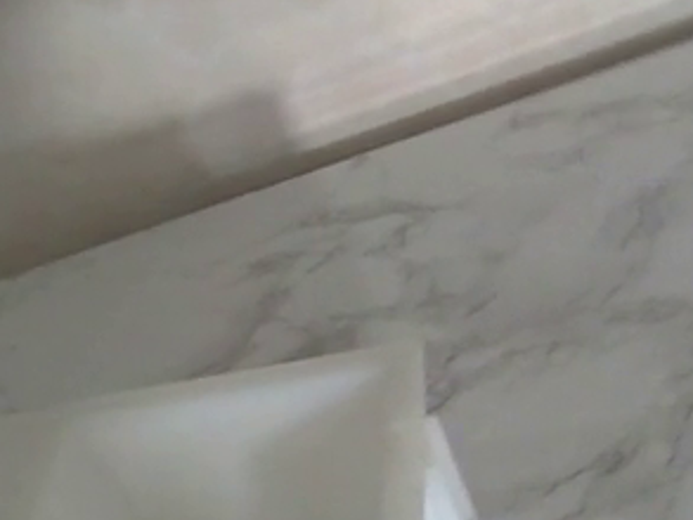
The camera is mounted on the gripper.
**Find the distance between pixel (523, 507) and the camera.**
about 0.309 meters

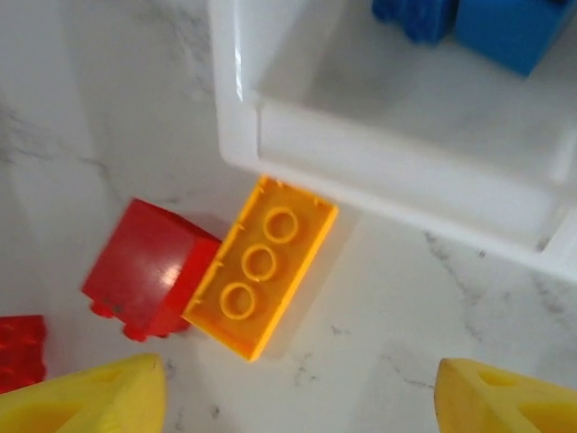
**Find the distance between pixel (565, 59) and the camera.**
about 0.156 meters

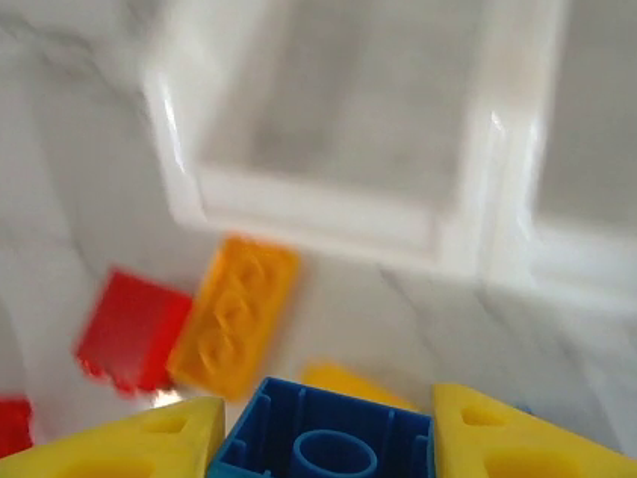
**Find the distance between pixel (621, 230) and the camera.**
about 0.221 meters

